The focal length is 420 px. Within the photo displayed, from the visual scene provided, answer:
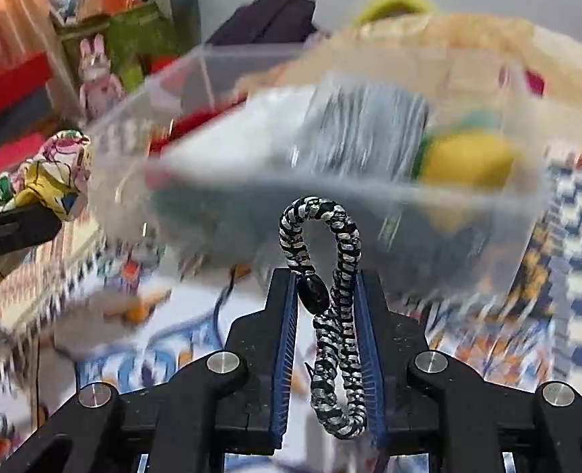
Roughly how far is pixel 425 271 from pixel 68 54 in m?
1.876

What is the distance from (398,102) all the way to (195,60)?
0.638 ft

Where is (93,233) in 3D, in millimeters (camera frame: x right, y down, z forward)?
(-147, 1, 287)

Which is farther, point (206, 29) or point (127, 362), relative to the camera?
point (206, 29)

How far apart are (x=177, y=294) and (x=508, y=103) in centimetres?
23.5

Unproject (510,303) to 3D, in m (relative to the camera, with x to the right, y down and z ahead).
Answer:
(0.110, 0.037, 0.190)

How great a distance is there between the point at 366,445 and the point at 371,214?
96 millimetres

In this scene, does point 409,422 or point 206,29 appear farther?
point 206,29

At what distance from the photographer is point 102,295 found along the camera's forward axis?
0.783ft

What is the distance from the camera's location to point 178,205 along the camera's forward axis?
0.708ft

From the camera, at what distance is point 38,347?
21.2 centimetres

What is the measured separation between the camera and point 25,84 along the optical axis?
96.5cm

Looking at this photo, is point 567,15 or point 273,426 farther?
point 567,15

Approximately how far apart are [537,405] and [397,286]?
0.449ft

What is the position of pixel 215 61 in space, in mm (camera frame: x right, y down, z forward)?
(-64, -142, 318)

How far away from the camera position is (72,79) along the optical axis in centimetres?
159.4

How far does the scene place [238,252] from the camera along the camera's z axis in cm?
22.9

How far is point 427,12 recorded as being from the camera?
1320 millimetres

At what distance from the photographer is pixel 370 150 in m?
0.178

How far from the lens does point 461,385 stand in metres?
0.071

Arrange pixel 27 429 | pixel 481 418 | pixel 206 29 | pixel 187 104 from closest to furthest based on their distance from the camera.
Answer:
pixel 481 418
pixel 27 429
pixel 187 104
pixel 206 29

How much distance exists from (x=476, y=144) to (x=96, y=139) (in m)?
0.219

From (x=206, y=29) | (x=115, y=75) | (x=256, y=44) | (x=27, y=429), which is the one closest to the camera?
(x=27, y=429)
